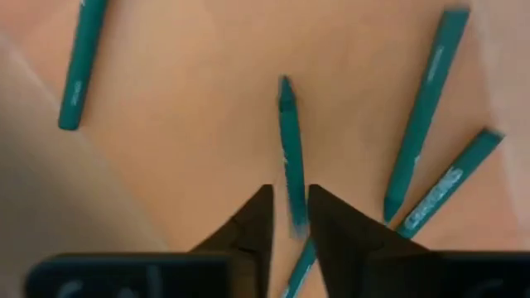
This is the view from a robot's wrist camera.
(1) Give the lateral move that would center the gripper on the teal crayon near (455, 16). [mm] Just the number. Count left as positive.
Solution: -52
